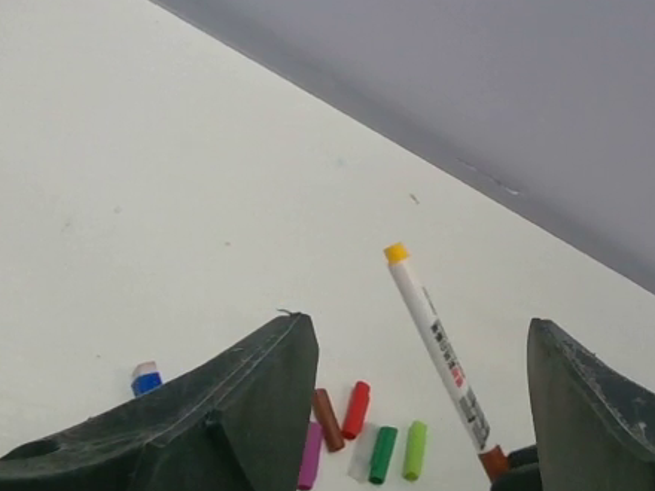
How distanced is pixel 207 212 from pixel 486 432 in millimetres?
281

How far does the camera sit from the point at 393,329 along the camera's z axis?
0.518 m

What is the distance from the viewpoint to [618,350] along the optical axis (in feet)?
2.228

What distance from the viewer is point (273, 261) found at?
49.5 centimetres

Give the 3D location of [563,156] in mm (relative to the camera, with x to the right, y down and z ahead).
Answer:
(273, -103, 717)

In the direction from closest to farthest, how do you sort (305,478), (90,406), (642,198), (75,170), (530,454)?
(530,454) < (90,406) < (305,478) < (75,170) < (642,198)

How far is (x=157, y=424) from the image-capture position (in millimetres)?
87

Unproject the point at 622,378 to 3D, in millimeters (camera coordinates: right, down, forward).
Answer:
(46, 21, 94)

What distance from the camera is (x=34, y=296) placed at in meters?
0.388

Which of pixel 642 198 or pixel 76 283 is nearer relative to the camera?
pixel 76 283

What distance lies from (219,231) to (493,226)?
32.6cm

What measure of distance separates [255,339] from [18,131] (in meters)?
0.376

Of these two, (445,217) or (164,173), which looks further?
(445,217)

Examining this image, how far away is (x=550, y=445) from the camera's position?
0.107 m

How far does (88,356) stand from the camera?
0.382 m

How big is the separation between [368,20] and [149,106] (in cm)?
23.7

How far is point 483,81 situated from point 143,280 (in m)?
0.411

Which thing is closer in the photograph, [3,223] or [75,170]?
[3,223]

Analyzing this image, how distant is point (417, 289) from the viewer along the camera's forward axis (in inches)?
11.14

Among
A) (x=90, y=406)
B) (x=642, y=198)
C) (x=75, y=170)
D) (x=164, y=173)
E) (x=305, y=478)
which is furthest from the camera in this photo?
(x=642, y=198)

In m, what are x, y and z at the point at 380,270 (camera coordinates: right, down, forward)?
(0.046, 0.021, 0.551)

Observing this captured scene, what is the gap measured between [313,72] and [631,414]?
2.056 ft

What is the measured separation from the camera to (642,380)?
672 mm
